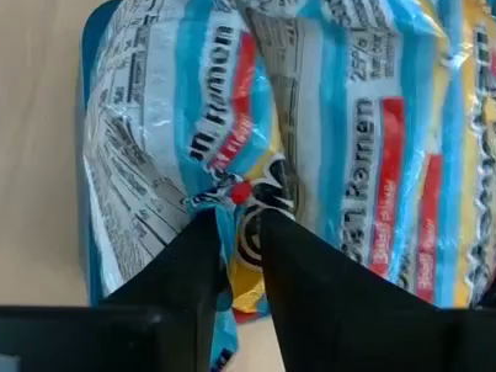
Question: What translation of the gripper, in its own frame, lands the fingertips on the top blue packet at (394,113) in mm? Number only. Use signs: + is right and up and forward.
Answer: +41, +30, +5

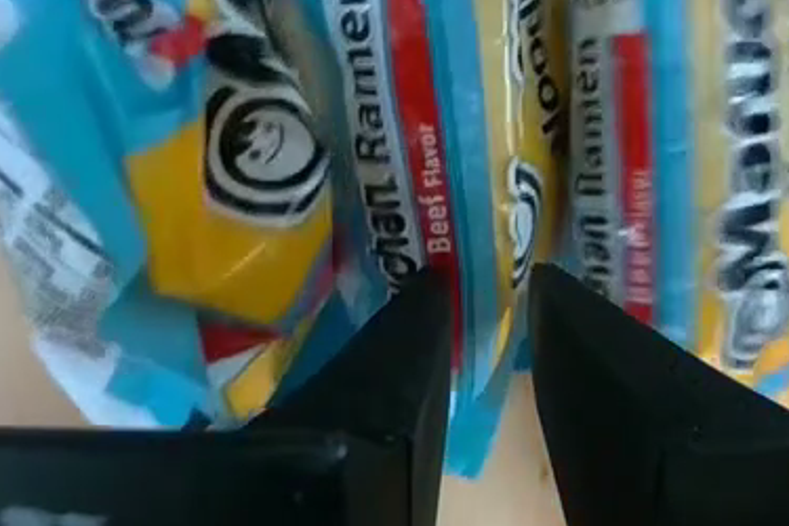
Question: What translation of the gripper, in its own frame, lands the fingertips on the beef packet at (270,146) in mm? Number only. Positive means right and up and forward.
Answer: -30, +28, -13

